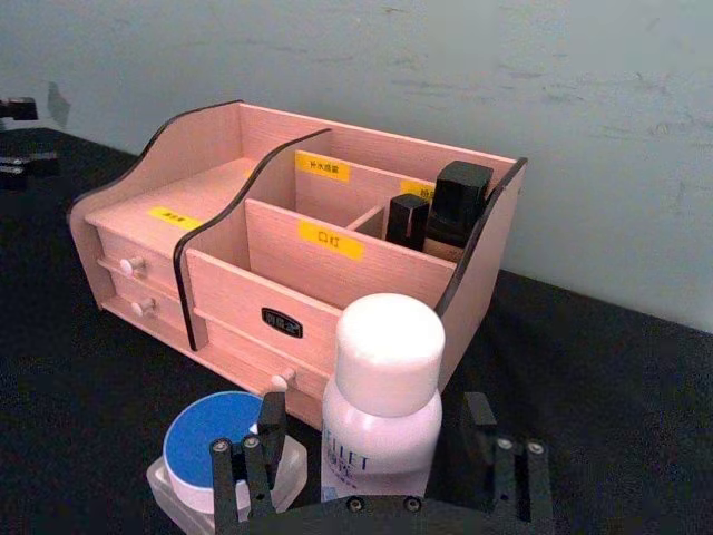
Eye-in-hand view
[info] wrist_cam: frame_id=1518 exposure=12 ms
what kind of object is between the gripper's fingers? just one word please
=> bottle
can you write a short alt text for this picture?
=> a white bottle between black gripper fingers in front of a wooden desktop organizer with yellow labels, on a black surface.
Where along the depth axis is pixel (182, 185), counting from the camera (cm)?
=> 38.0 cm
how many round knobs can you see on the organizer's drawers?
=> there are three round knobs on the drawers.
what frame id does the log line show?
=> frame id 1518
